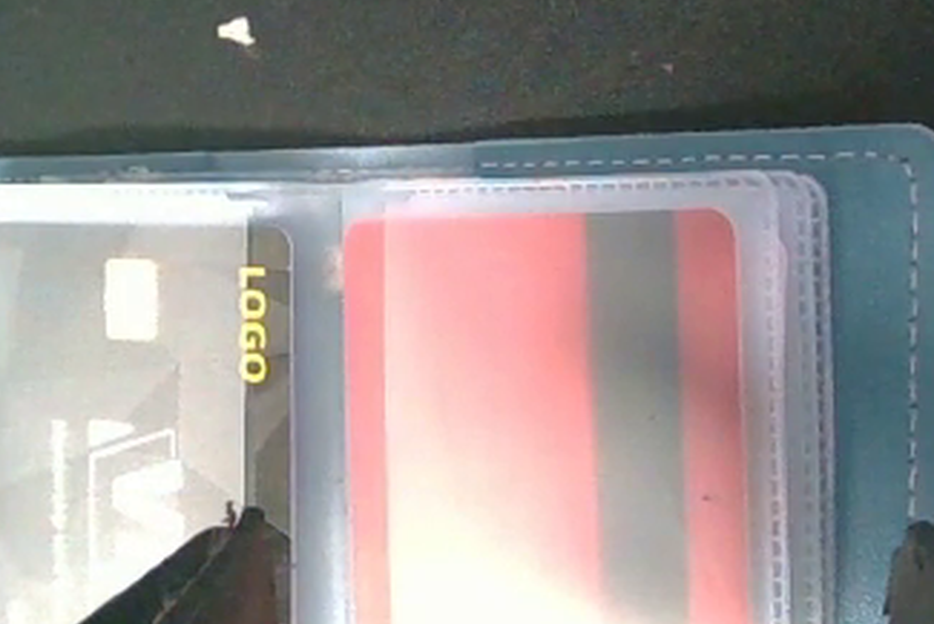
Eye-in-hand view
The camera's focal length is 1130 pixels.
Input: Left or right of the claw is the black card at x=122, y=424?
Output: left
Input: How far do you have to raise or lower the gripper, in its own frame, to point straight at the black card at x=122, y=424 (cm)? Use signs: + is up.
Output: -2.5
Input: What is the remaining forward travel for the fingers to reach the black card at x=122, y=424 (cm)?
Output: 5.3
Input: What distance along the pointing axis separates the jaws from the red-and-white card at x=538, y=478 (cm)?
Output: 3.1
